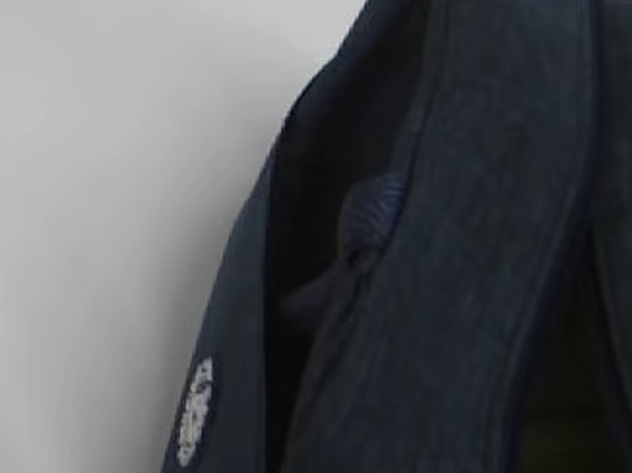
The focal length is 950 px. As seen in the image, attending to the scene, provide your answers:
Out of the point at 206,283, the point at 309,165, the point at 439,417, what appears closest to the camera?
the point at 439,417

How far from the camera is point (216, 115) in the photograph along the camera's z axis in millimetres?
426

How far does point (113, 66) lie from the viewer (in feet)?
1.440

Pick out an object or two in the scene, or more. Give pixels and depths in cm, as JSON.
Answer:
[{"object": "lunch bag", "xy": [437, 311], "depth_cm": 17.9}]

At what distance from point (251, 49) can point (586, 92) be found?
0.849 ft

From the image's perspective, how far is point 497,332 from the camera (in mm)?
182

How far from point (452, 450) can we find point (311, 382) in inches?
1.10

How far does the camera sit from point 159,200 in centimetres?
39.6

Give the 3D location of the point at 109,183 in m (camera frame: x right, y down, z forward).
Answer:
(-0.087, -0.022, 0.400)

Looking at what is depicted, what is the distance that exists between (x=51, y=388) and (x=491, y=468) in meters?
0.219

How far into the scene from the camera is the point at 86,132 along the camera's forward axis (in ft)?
1.362

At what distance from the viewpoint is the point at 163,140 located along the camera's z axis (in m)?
0.415

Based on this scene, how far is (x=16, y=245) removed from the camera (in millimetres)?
381

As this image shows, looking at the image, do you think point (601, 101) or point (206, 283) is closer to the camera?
point (601, 101)

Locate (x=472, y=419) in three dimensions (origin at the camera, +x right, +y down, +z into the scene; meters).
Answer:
(0.028, 0.033, 0.174)

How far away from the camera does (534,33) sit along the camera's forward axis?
0.218 m

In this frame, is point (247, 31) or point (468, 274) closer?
point (468, 274)

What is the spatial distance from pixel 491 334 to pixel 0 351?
0.232 meters
